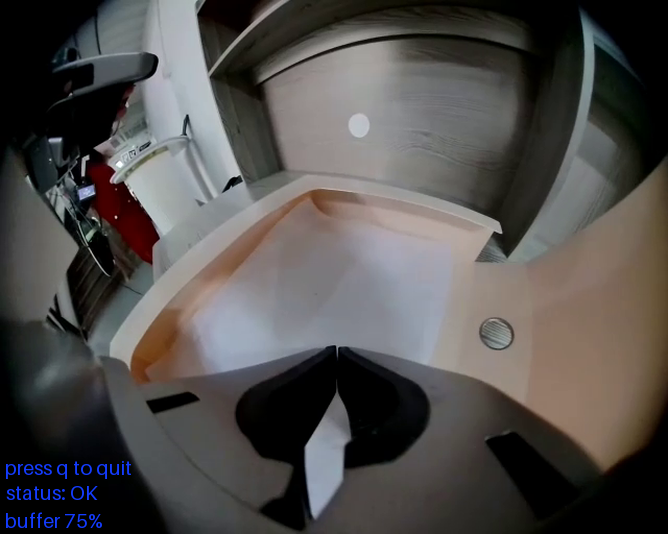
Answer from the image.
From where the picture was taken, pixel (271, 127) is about 0.366 m away.
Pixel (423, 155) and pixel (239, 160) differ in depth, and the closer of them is pixel (423, 155).
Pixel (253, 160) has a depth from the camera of 0.400 m.
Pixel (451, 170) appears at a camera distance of 0.217 m.
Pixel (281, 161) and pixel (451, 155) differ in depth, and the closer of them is pixel (451, 155).
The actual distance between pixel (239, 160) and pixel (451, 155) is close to 0.525 m.
